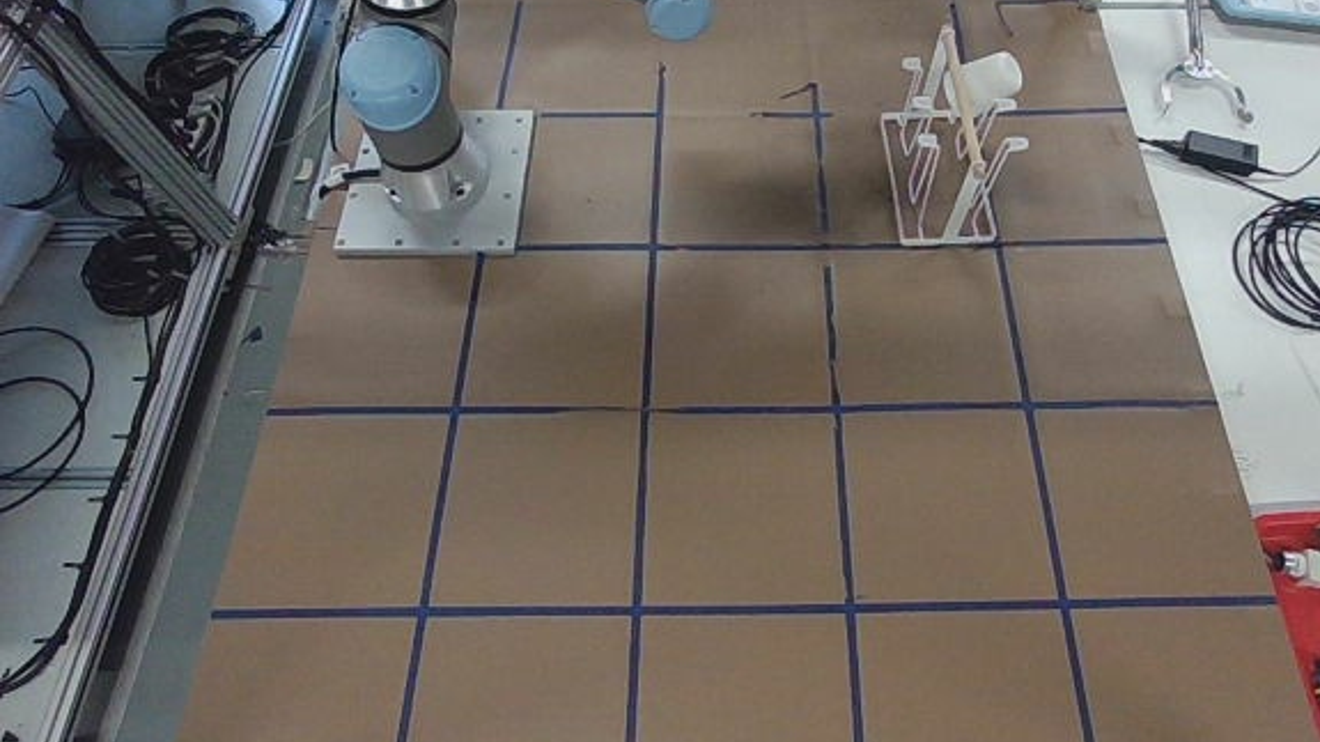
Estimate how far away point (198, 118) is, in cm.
212.0
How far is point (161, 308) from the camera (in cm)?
187.1
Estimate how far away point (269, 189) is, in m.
2.178
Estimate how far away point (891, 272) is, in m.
1.159
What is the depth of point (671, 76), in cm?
134.0
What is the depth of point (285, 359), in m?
1.098
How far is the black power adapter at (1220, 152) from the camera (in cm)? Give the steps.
Edge pixels: (1182, 143), (1258, 162)
Physical size ≈ 11.7 cm
Apparent size = sqrt((1258 - 1182)^2 + (162 - 143)^2) = 78 px
Focal length ≈ 850 px
Depth = focal length * physical size / apparent size = 850 * 11.7 / 78 = 127.5 cm
